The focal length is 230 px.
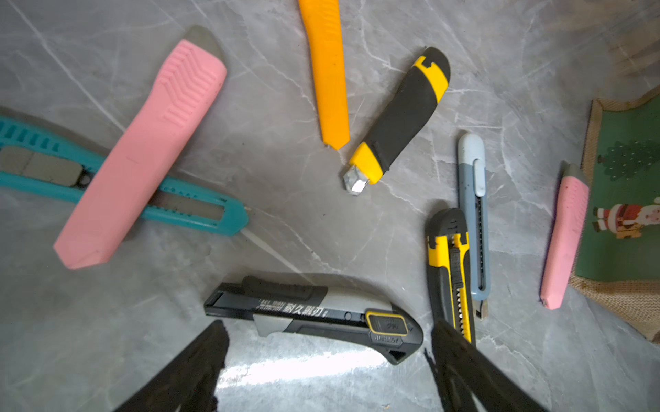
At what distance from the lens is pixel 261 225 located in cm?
17.0

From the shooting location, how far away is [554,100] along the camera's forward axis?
0.295 meters

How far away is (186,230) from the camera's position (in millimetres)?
155

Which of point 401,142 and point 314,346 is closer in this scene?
point 314,346

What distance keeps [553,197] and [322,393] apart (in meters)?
0.320

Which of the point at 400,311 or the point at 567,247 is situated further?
the point at 567,247

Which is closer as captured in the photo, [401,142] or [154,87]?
[154,87]

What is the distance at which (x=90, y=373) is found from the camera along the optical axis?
0.132 m

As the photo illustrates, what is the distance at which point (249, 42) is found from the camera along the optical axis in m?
0.182

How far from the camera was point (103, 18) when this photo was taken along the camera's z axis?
0.154 m

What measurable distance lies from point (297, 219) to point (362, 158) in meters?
0.070

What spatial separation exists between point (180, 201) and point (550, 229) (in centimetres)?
37.1

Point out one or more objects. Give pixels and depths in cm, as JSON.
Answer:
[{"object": "plain orange cutter", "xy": [328, 71], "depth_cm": 18.7}, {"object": "stubby black-and-yellow knife", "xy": [403, 117], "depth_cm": 20.0}, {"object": "teal cutter", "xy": [200, 210], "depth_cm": 15.3}, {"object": "slim pale-blue cutter", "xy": [474, 214], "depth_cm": 21.6}, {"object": "black-and-grey snap-blade art knife", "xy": [310, 313], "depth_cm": 16.3}, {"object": "long black-and-yellow cutter", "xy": [450, 271], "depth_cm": 19.6}]

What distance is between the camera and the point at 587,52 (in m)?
0.331

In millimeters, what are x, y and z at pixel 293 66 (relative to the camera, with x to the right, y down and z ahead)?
(-29, -106, 191)

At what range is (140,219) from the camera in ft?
0.486

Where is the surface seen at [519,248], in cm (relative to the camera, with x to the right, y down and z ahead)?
(20.4, 4.5, 24.6)

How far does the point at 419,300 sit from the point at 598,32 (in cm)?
48.0
